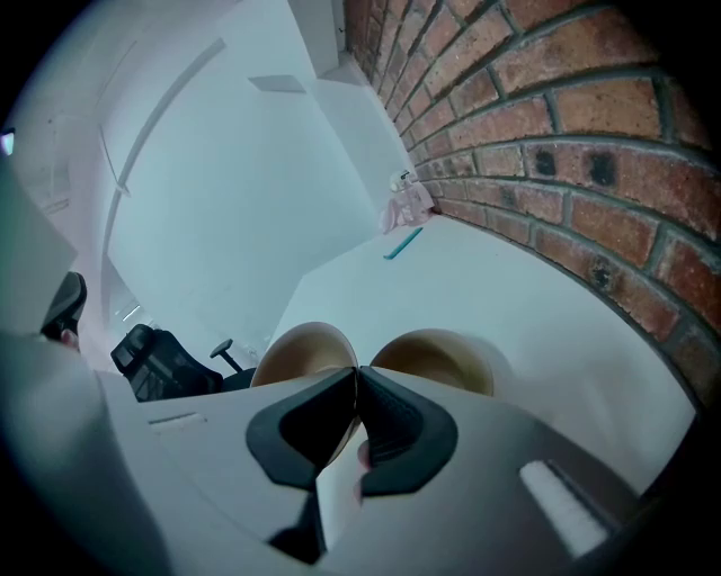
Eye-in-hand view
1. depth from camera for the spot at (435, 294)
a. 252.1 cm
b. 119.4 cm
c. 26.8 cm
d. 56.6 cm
c
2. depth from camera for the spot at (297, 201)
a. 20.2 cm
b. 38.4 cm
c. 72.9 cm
c
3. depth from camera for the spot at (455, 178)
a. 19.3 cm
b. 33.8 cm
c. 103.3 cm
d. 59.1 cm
b
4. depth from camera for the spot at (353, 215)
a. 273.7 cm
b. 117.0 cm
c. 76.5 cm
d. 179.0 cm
c
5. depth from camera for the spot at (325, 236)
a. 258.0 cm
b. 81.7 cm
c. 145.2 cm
b
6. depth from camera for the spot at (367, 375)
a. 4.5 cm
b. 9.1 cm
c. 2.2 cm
b
